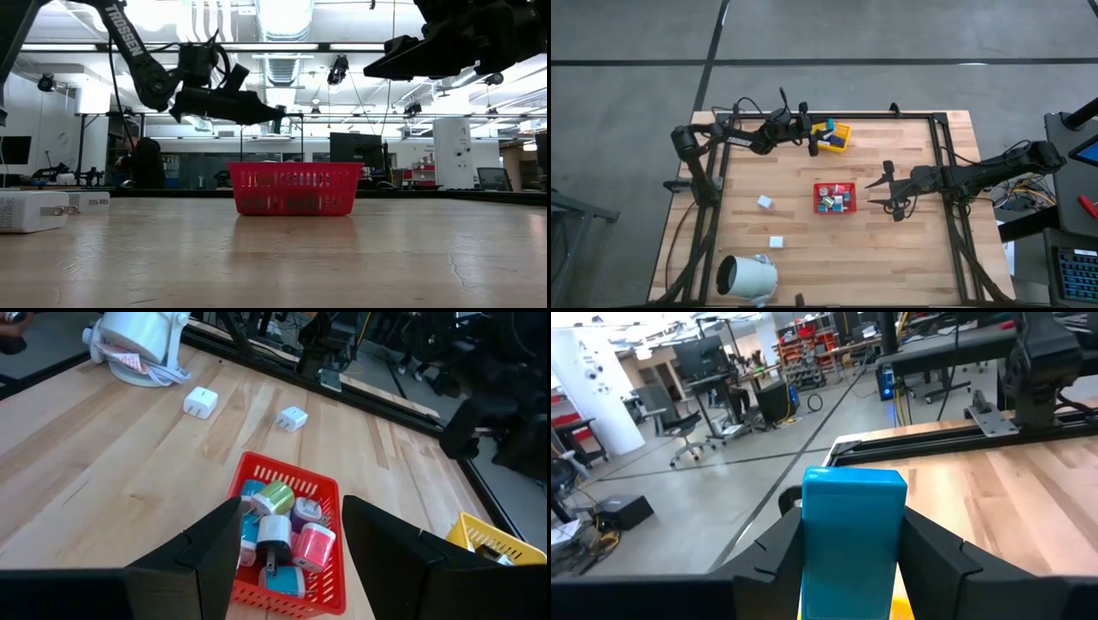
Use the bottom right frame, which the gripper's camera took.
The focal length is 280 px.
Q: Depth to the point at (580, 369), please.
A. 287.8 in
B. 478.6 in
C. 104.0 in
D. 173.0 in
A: D
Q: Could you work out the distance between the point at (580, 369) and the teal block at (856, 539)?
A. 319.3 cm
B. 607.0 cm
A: B
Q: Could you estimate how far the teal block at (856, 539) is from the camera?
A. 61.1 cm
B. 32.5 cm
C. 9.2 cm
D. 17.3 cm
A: C
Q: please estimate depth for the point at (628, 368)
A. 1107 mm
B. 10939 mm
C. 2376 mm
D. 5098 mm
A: D
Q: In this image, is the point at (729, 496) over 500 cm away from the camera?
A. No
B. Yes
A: A
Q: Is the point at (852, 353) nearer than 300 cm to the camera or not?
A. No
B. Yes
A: A
